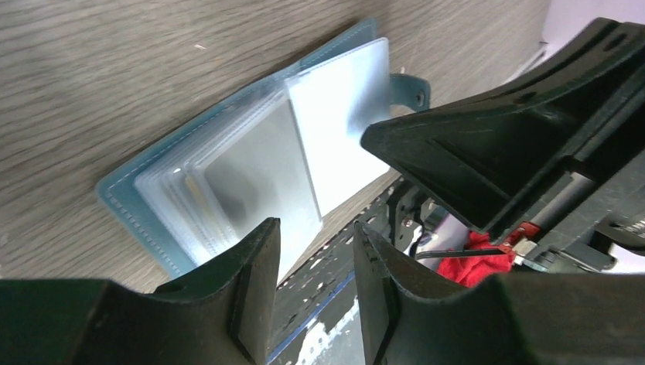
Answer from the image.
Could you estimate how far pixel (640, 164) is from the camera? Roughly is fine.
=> 12 cm
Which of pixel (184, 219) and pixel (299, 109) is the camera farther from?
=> pixel (299, 109)
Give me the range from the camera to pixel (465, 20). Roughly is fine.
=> 28 cm
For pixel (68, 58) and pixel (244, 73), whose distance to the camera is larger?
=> pixel (244, 73)
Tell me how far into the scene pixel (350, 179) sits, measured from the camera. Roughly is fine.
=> 22 cm
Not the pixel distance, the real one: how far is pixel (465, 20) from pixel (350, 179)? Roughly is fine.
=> 17 cm
